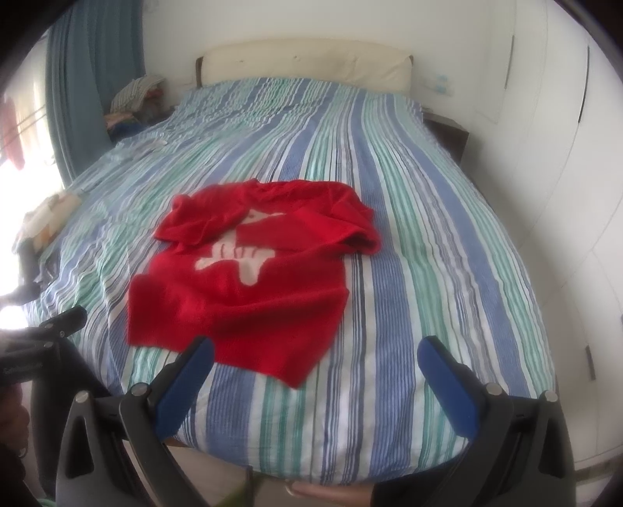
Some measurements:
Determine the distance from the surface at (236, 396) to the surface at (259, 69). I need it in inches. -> They're about 75.8 inches apart.
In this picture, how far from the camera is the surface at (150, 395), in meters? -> 0.061 meters from the camera.
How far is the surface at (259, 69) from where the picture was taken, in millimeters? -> I'd estimate 1272 millimeters.
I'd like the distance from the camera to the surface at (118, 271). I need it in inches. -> The camera is 13.6 inches from the surface at (118, 271).
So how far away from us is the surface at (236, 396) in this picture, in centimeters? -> Around 24.3 centimeters.
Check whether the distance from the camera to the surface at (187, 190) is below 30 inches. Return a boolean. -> True
